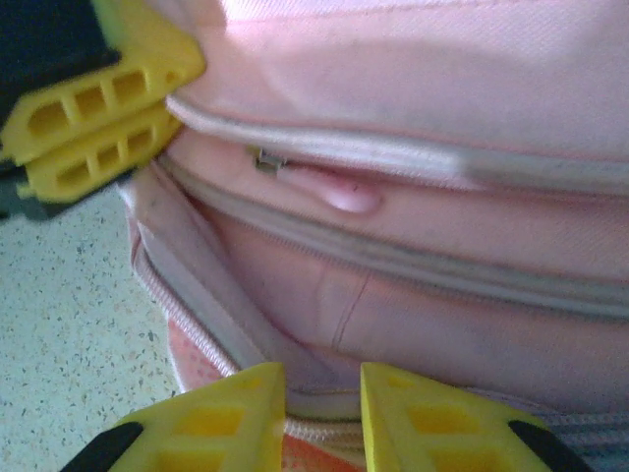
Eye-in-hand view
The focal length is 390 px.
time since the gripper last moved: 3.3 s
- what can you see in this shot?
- a pink zippered bag with a pink zipper pull, yellow and black gripper parts, and a pale speckled surface.
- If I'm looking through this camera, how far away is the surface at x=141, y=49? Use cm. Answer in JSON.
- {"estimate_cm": 10.3}
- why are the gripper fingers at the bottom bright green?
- they're actually yellow, not green.
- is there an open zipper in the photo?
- yes, there is
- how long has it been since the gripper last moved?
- 3.3 seconds
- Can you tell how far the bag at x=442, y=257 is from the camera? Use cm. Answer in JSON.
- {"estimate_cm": 12.2}
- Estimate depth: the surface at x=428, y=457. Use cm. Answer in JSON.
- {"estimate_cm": 5.6}
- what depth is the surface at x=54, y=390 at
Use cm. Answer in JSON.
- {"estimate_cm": 20.1}
